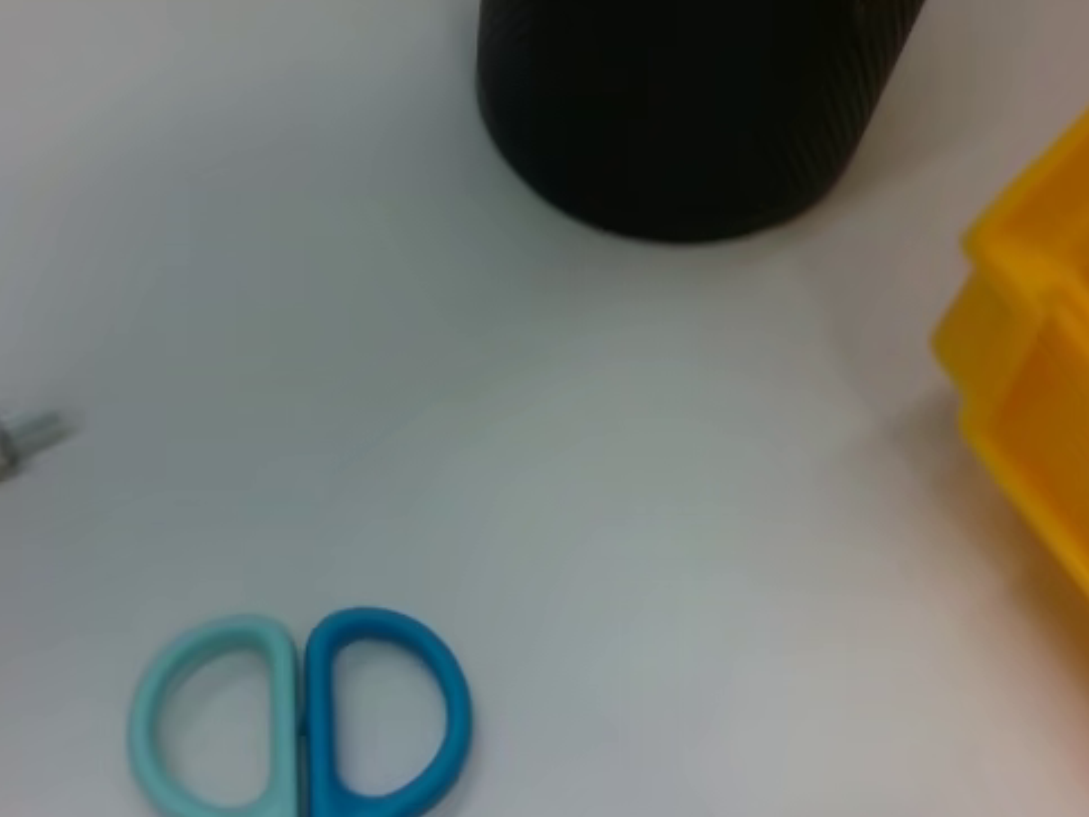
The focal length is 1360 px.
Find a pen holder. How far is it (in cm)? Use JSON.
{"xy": [687, 64], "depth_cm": 22.5}
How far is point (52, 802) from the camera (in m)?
0.212
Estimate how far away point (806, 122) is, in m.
0.243
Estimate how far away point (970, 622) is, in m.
0.233
